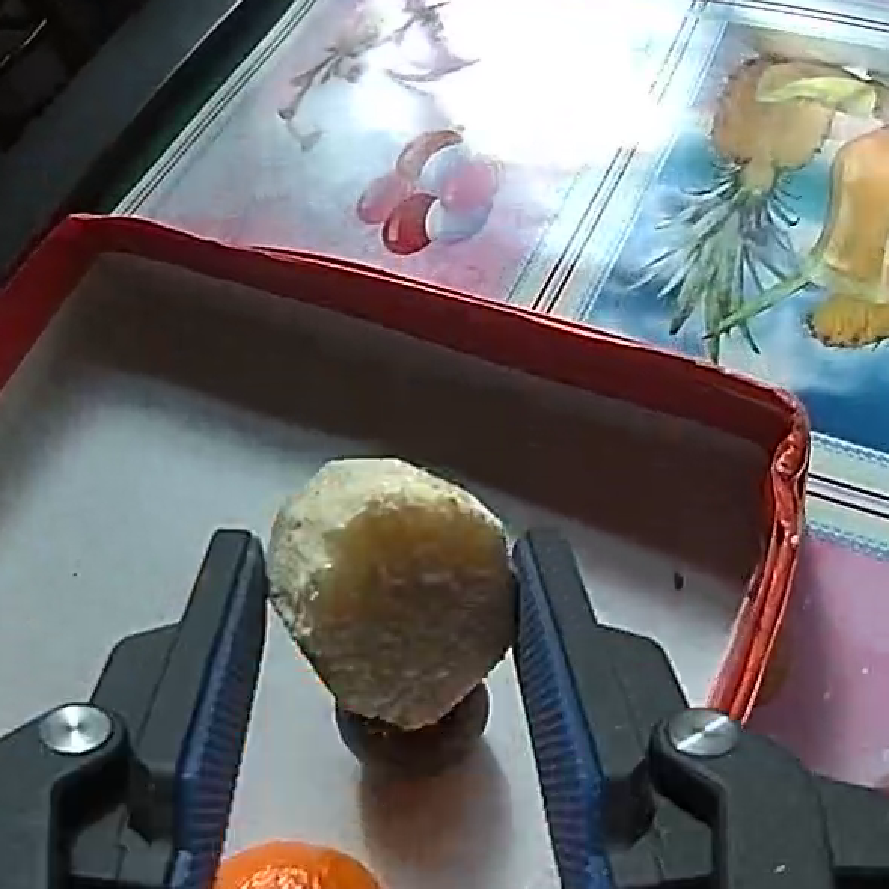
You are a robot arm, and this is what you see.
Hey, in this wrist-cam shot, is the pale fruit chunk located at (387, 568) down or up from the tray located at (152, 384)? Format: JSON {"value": "down"}
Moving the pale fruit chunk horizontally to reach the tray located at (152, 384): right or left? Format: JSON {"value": "left"}
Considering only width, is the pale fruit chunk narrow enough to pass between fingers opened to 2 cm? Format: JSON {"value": false}
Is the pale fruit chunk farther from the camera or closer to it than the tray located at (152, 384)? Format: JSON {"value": "closer"}
